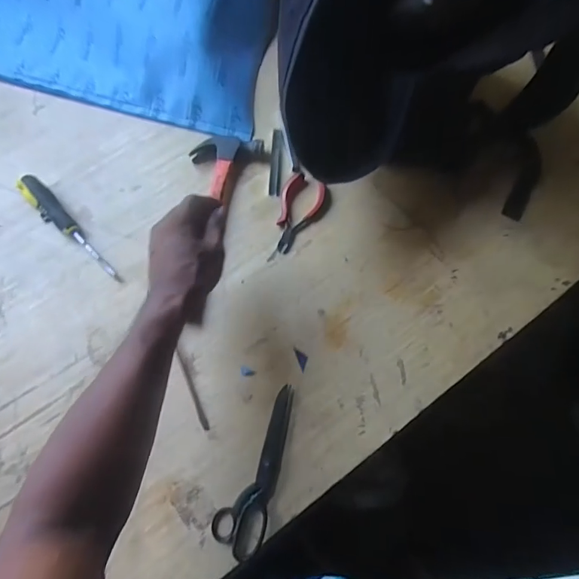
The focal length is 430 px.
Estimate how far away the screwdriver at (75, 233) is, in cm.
58.2
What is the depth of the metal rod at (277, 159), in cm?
62.9
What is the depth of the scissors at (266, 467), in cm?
50.9
